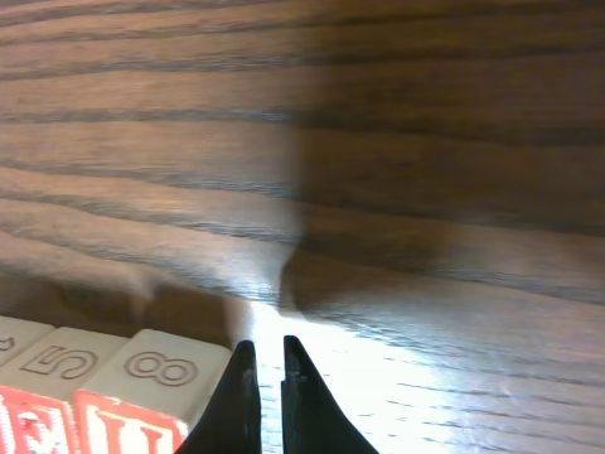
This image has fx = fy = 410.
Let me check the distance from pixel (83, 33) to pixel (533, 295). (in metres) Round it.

0.13

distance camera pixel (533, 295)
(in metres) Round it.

0.10

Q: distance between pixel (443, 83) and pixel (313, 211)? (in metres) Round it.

0.04

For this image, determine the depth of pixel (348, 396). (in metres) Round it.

0.11

